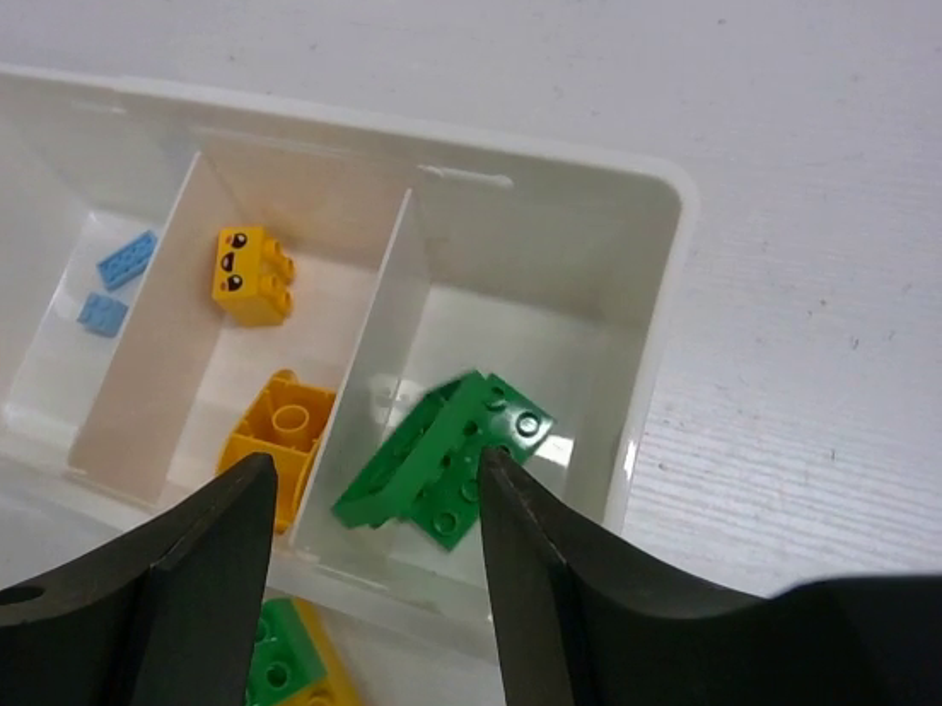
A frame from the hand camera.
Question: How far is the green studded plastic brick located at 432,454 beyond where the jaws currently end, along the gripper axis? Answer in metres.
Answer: 0.049 m.

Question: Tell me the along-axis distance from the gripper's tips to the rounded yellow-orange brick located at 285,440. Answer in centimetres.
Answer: 5.4 cm.

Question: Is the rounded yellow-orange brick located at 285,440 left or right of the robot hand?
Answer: Left.

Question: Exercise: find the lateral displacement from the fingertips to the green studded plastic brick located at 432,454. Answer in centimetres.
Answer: 1.7 cm to the right.

